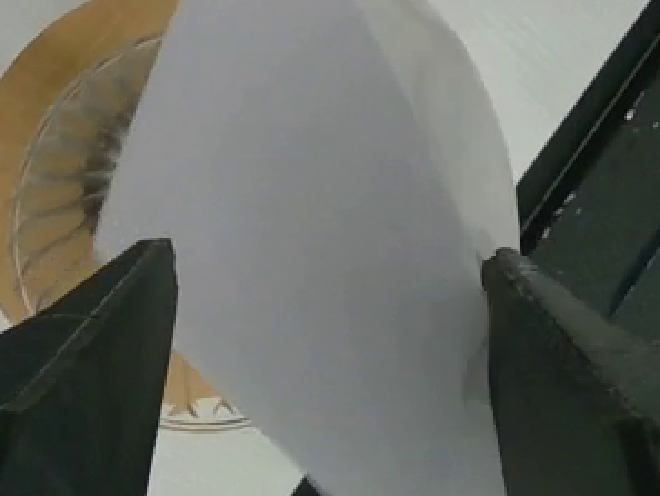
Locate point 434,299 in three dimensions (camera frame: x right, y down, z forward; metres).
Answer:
(0.017, 0.008, 0.148)

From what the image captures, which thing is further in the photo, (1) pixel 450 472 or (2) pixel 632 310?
(2) pixel 632 310

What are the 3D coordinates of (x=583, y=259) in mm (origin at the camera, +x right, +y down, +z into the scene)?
(134, 5, 464)

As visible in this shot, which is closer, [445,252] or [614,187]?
[445,252]

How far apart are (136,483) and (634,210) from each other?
1.293ft

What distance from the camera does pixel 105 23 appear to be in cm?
22.6

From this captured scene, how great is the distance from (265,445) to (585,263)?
0.191 m

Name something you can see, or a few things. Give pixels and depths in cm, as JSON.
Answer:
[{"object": "coffee filter", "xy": [307, 250], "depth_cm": 15.4}]

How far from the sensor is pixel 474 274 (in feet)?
0.483

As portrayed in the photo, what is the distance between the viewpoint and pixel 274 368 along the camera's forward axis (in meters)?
0.161

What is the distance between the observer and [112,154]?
0.234 m

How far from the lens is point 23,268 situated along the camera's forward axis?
0.771 feet

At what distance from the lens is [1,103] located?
223mm

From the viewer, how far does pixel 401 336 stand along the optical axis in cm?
14.8

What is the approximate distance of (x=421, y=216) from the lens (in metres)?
0.146

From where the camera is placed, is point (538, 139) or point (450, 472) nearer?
point (450, 472)

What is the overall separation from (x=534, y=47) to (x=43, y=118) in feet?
0.920

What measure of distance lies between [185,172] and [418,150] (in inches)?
1.80
